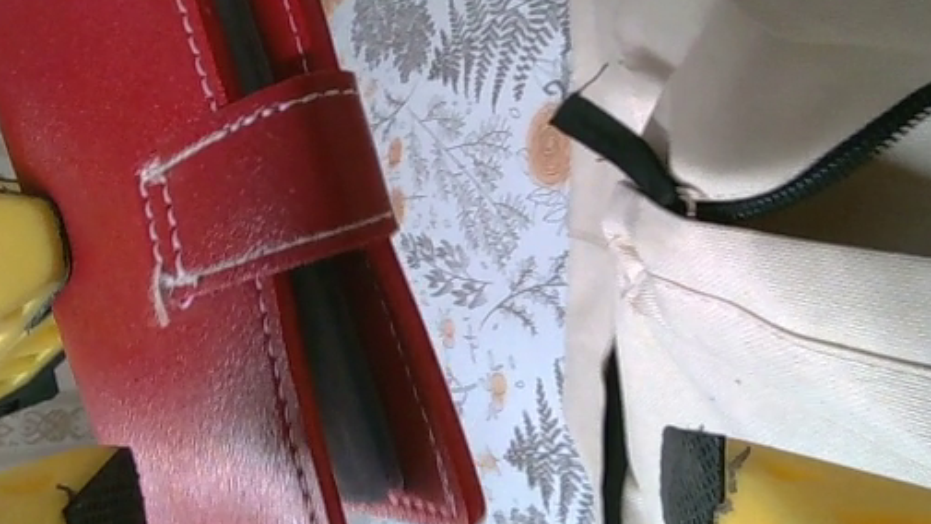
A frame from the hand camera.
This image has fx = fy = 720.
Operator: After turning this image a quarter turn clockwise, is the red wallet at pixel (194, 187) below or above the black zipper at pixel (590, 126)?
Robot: Above.
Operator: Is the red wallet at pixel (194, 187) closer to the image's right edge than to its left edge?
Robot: No.
